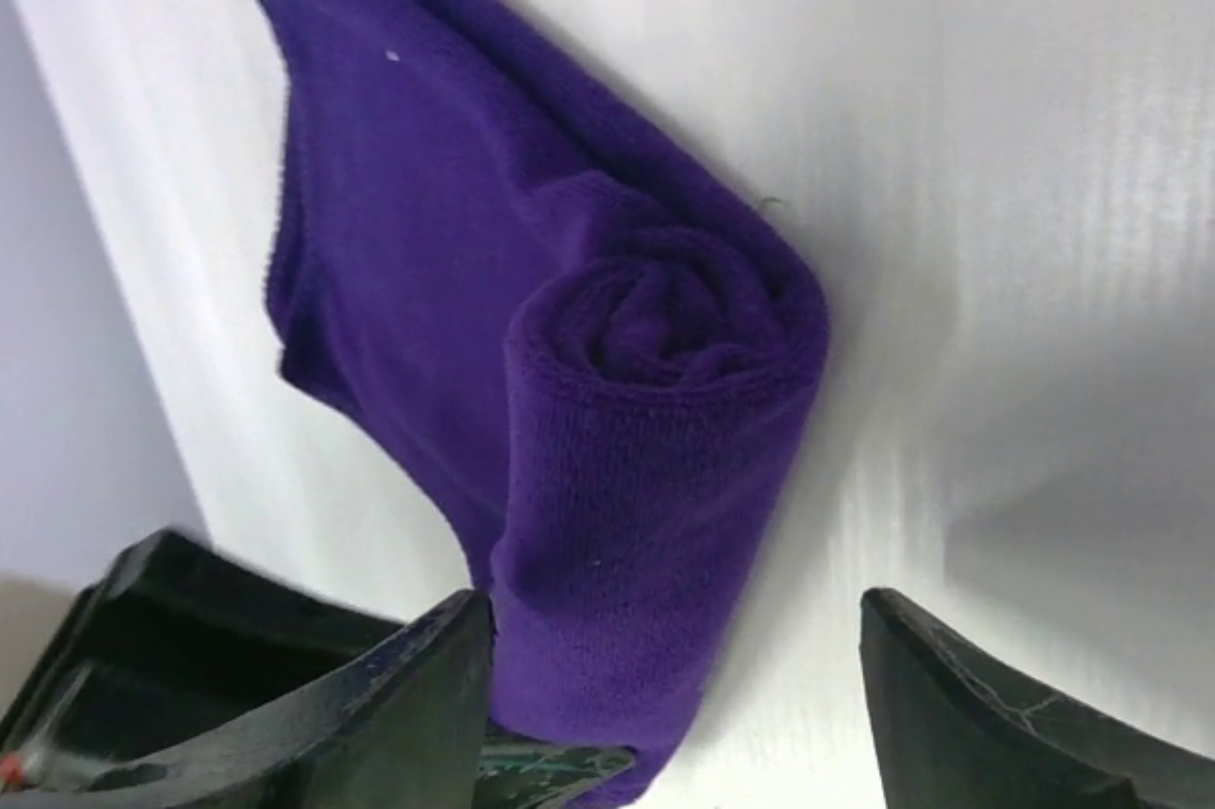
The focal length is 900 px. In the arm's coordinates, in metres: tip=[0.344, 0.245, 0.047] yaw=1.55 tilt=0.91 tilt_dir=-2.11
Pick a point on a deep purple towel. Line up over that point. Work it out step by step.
Deep purple towel: pixel (549, 313)
Spot straight below the gripper: (827, 528)
Gap right in the picture ≈ -0.028 m
Gap up in the picture ≈ 0.043 m
Picture right, in the arm's axes = (cos(yaw), sin(yaw)) = (cos(1.55), sin(1.55)) = (0.021, 1.000)
Picture up, in the arm's axes = (-sin(yaw), cos(yaw)) = (-1.000, 0.021)
Move = gap right × picture right + gap up × picture up = -0.028 × (0.021, 1.000) + 0.043 × (-1.000, 0.021) = (-0.044, -0.027) m
Target = tip + move = (0.344, 0.245) + (-0.044, -0.027) = (0.300, 0.218) m
Distance to move = √((-0.044)² + (-0.027)²) = 0.052 m
Lined up already (within 0.02 m)? 0.052 ≥ 0.02, so no
